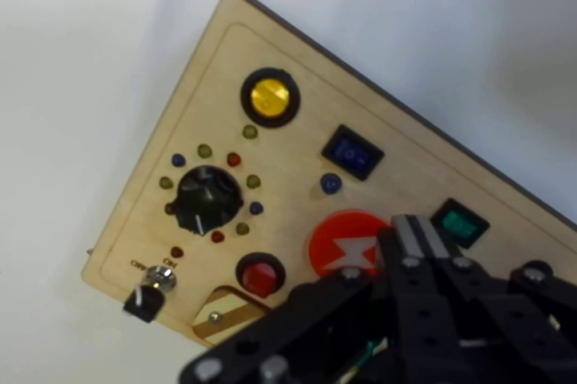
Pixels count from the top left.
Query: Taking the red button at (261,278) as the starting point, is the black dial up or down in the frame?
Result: Up.
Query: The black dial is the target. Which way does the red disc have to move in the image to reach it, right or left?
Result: Left.
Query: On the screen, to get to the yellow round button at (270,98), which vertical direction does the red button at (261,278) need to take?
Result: Up.
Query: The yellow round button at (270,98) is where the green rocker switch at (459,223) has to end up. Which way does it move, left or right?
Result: Left.
